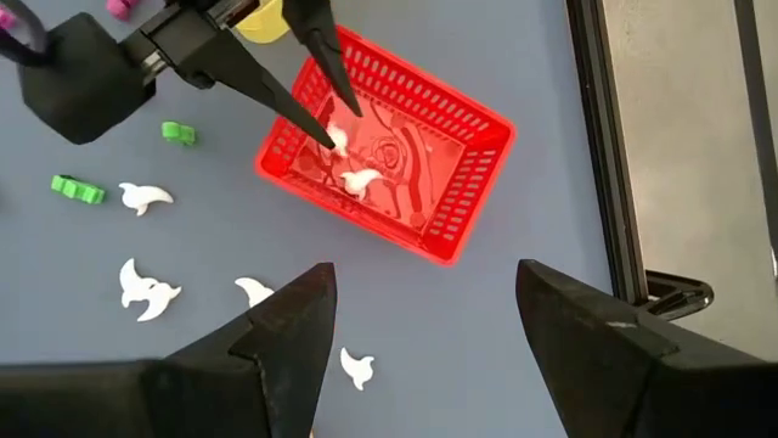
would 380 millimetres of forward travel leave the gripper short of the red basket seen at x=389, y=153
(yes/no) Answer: no
